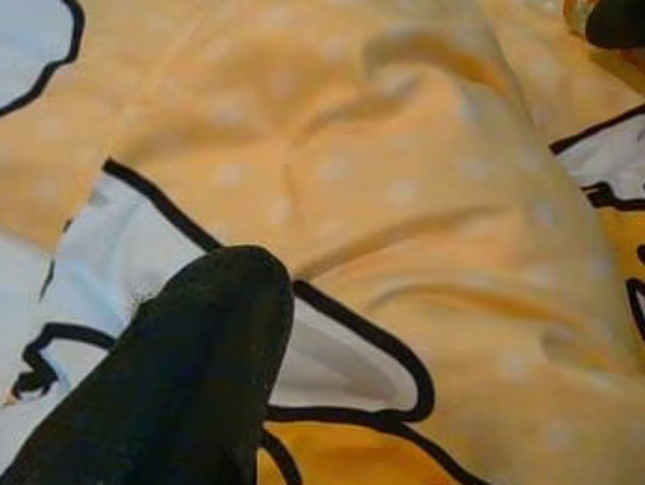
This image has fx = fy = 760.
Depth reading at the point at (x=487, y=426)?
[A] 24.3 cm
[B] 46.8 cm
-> A
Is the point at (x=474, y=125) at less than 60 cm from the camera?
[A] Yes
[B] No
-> A
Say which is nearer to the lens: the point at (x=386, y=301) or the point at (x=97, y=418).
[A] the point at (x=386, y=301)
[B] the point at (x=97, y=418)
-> B
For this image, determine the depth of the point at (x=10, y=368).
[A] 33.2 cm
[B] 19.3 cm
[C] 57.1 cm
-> A
